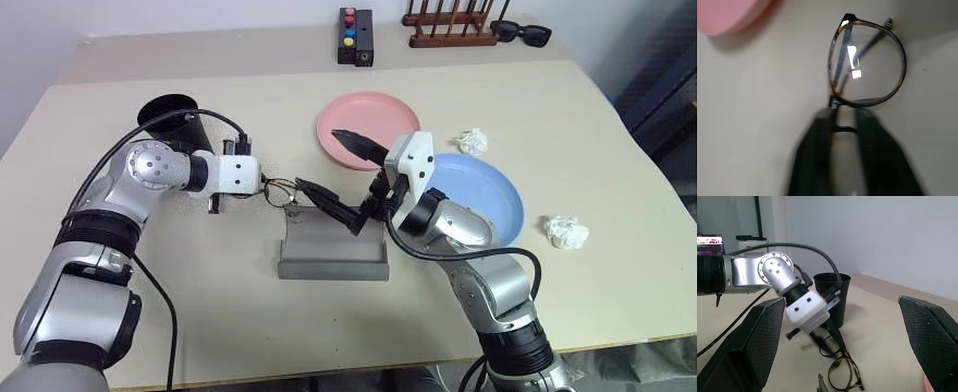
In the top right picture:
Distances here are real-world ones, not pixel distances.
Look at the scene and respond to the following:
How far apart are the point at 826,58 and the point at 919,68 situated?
0.063 meters

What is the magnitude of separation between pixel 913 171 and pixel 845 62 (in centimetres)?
8.0

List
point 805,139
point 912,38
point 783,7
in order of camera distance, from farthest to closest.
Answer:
point 783,7 > point 912,38 > point 805,139

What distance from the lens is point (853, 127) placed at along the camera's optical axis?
0.106 meters

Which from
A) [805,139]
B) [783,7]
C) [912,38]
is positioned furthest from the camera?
[783,7]

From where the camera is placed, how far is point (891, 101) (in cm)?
10.0

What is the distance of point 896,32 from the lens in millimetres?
101

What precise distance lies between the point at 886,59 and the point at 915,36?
0.021 m

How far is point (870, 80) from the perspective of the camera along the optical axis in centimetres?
10.8

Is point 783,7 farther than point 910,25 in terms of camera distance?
Yes

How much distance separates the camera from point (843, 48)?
0.117 m

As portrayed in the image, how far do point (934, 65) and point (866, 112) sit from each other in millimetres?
47

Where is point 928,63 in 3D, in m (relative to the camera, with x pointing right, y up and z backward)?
(0.057, 0.020, -0.092)

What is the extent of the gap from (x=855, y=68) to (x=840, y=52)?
0.016m

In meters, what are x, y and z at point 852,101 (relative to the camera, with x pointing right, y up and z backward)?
(0.016, -0.002, -0.110)

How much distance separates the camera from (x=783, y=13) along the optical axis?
151 mm

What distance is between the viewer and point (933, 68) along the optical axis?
9.0 cm

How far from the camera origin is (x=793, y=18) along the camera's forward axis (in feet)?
0.476

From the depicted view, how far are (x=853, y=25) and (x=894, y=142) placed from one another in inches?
3.30

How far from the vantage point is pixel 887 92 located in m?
0.103

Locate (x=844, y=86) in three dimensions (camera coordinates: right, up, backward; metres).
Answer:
(0.011, 0.009, -0.114)

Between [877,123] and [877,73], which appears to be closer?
[877,123]

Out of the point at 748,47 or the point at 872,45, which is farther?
the point at 748,47
